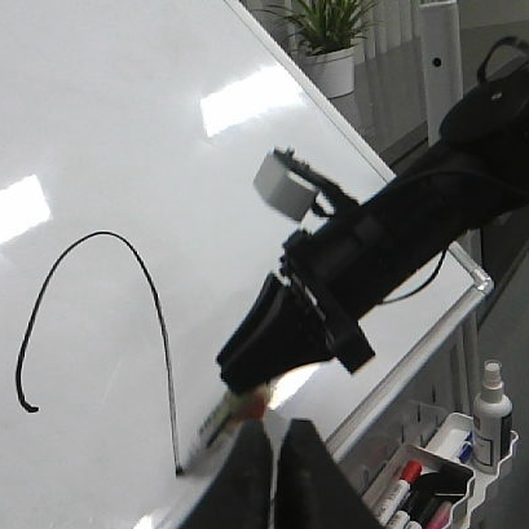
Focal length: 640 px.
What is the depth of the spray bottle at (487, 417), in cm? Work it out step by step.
Actual size ≈ 3.9 cm
Edge pixels: (474, 417), (511, 417)
Size in pixels = 511 - 474 = 37 px
Distance = focal length * actual size / size in pixels = 640 * 3.9 / 37 = 67.5 cm
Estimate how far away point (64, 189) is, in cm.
50.7
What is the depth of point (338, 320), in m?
0.380
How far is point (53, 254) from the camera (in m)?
0.475
